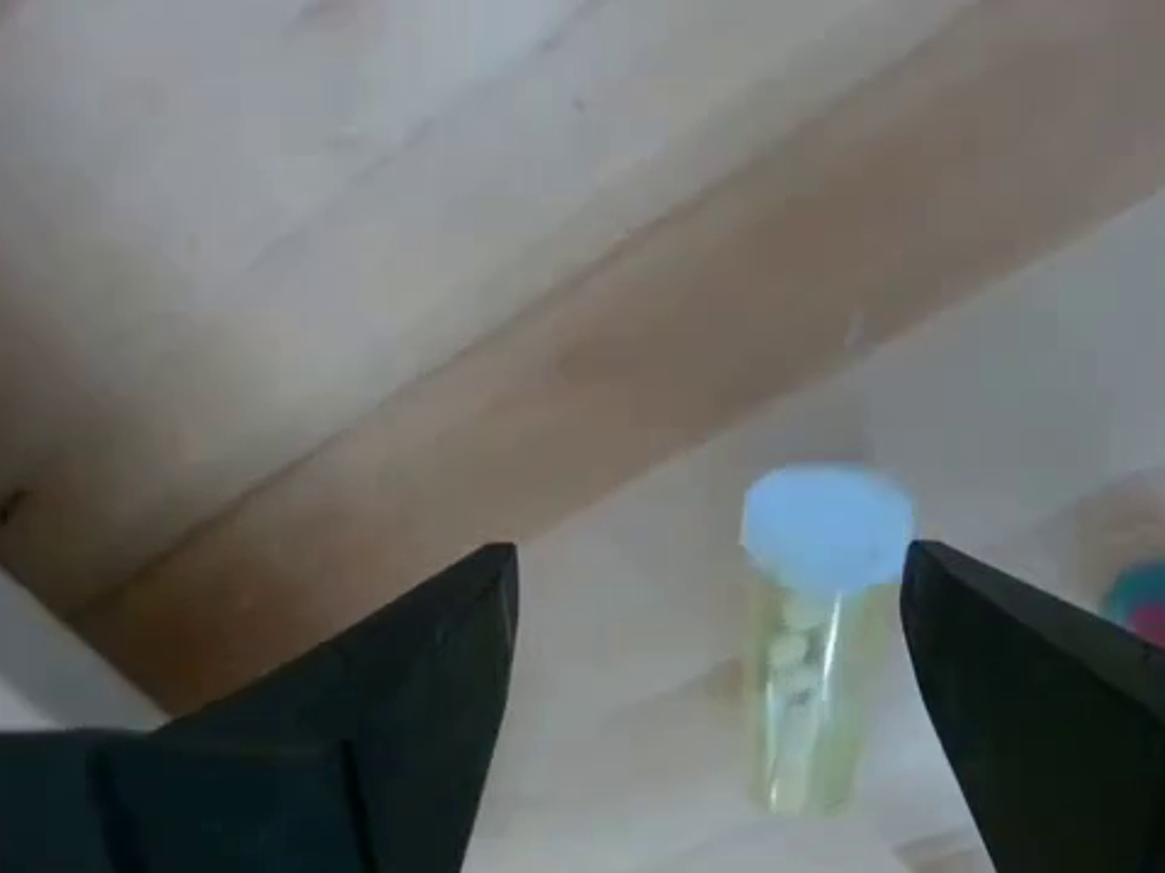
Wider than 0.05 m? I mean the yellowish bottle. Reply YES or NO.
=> NO
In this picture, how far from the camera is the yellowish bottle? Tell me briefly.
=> Roughly 0.134 m.
